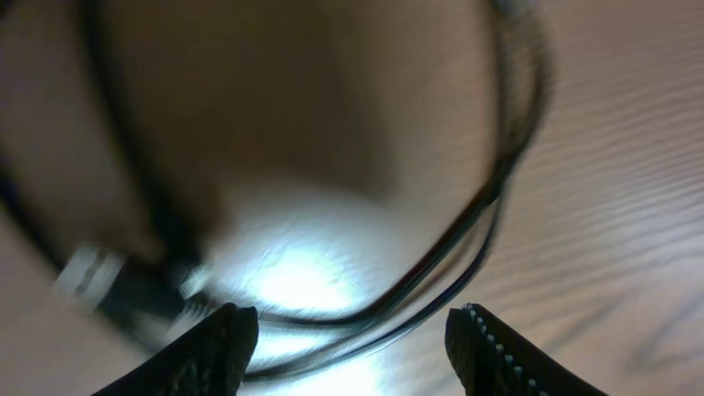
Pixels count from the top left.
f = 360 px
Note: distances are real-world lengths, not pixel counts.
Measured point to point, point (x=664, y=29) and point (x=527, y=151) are 7.7 centimeters apart.
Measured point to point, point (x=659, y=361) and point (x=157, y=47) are 28.5 centimeters apart.
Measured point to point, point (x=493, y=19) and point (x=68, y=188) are 14.6 centimeters apart.
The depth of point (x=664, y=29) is 14.5 centimeters.
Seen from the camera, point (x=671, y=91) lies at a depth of 15.5 centimeters.
